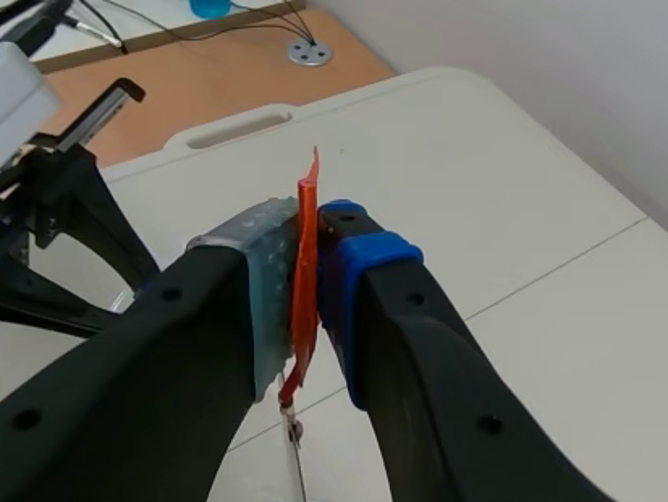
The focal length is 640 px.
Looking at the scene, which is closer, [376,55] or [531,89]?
[531,89]

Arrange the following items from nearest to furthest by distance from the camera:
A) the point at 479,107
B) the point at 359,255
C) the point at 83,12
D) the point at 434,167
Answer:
the point at 359,255 < the point at 434,167 < the point at 479,107 < the point at 83,12

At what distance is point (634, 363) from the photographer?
465 mm

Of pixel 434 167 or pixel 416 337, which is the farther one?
pixel 434 167

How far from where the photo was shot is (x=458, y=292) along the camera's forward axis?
495 millimetres

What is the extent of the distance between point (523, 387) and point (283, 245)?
0.37m

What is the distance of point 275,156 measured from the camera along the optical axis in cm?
57.1

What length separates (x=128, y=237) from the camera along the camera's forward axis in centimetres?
27.6

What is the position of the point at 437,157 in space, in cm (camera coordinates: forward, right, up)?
(58.9, 9.8, 8.8)

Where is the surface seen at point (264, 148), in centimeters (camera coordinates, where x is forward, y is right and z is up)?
(57.5, -6.2, 9.4)

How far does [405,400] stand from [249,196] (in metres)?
0.47

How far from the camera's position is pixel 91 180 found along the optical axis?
0.887 feet

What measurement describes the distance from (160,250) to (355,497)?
0.23 m

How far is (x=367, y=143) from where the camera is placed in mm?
592

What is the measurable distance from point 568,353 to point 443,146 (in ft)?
0.76

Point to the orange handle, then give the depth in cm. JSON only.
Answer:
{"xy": [308, 271], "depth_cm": 12.1}

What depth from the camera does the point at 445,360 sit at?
77 mm

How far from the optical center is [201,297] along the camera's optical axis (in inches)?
3.57
